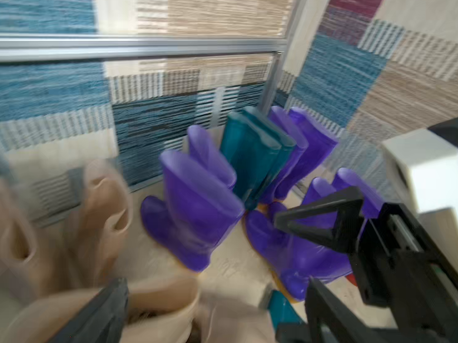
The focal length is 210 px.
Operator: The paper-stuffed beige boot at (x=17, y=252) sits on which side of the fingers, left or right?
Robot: Left
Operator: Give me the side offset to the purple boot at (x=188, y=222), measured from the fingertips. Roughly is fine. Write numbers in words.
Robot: Five centimetres to the left
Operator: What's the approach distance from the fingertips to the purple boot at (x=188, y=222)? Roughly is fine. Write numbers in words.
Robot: Twenty-four centimetres
